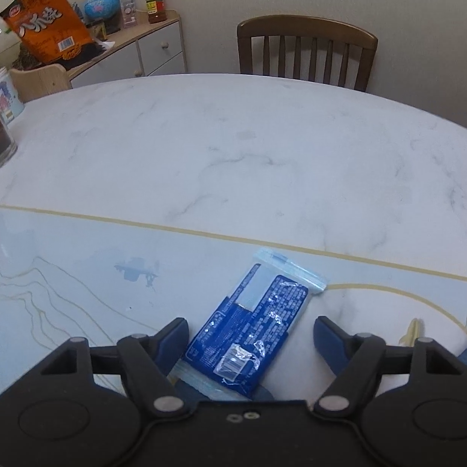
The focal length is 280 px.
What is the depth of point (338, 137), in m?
0.27
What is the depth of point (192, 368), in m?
0.14
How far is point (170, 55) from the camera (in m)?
0.76
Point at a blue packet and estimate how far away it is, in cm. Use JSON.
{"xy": [225, 361], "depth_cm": 14.0}
